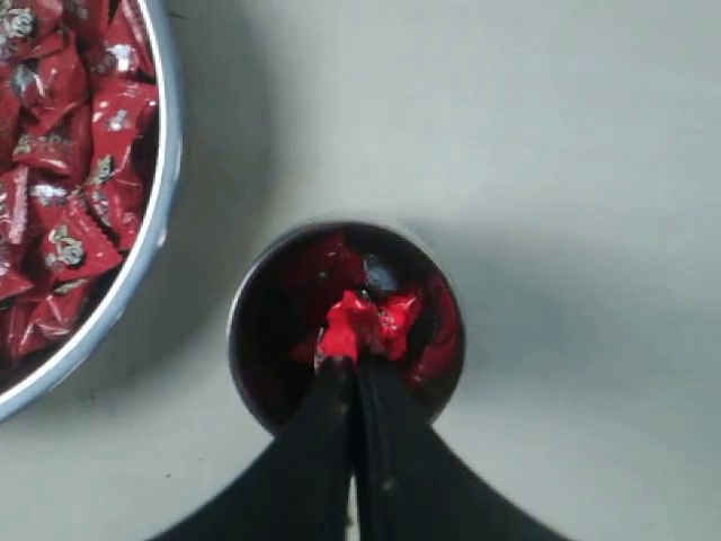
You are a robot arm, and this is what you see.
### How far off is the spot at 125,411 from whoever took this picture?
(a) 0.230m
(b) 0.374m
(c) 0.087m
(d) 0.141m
(a)

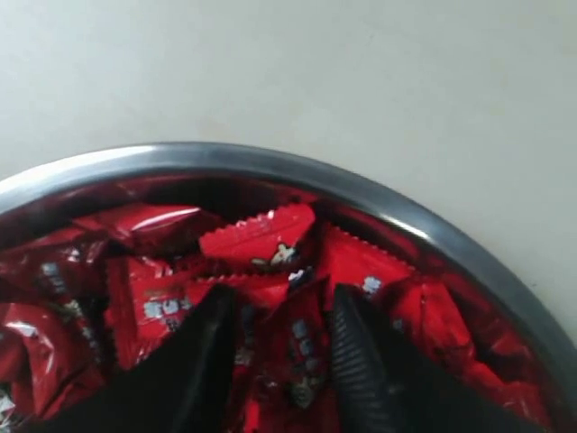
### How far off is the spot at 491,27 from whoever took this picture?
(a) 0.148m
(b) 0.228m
(a)

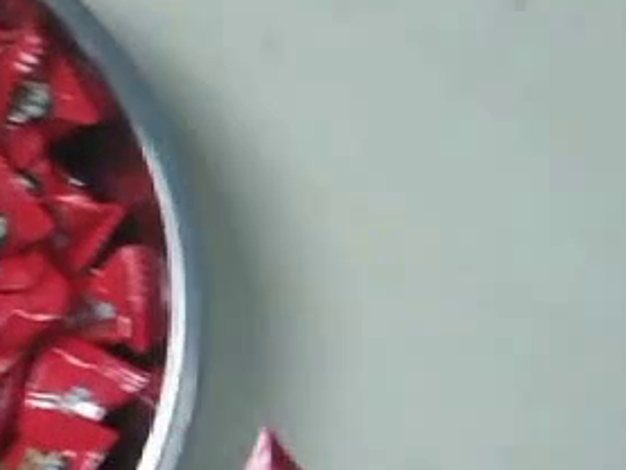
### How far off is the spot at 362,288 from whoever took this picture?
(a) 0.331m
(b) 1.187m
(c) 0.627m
(a)

